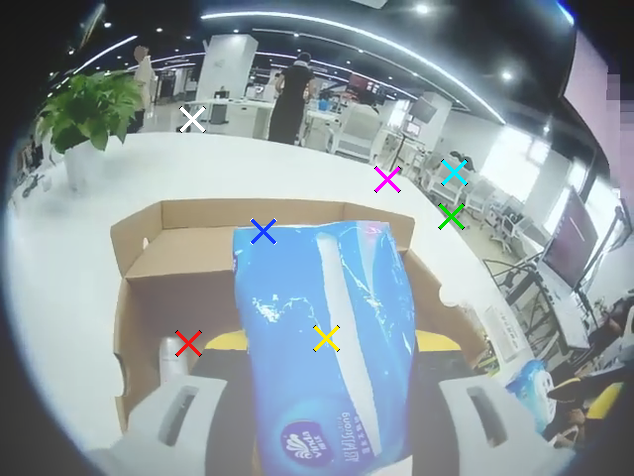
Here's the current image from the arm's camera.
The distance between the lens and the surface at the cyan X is 2.3m.
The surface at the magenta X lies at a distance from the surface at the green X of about 2.9m.
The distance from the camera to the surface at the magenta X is 0.8m.
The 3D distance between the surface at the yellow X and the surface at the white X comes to 5.4m.
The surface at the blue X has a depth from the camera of 0.1m.
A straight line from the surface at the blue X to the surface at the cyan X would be 2.9m long.
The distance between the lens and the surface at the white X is 3.4m.
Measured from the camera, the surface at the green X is 3.1m away.
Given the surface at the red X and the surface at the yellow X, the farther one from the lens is the surface at the red X.
